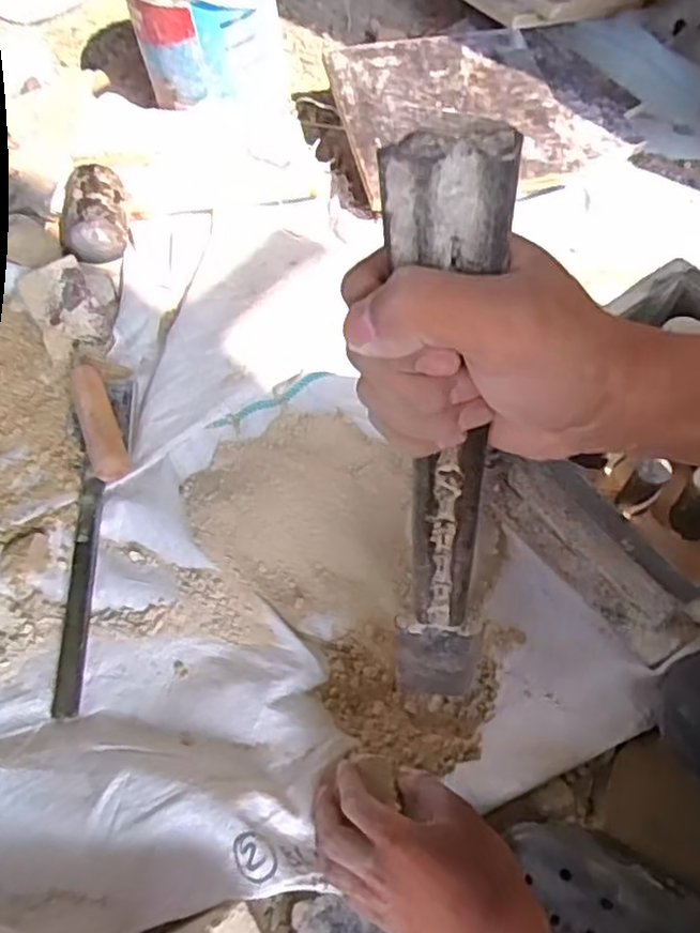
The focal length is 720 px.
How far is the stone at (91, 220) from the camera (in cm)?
79.5
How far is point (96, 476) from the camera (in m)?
0.623
